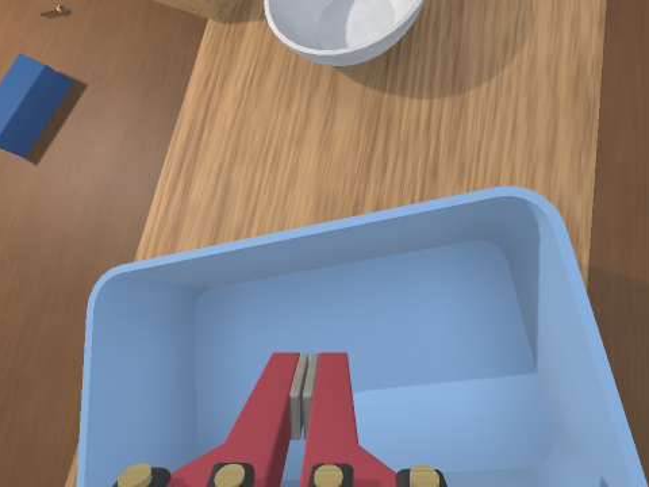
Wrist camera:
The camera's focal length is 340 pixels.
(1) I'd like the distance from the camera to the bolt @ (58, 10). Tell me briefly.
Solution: Roughly 32.4cm.
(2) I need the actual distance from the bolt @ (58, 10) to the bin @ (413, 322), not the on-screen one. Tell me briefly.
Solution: Somewhere around 41.1cm.
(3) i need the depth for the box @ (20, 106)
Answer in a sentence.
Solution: That's 28.2cm.
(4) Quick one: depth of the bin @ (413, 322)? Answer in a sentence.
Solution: I'd estimate 17.6cm.
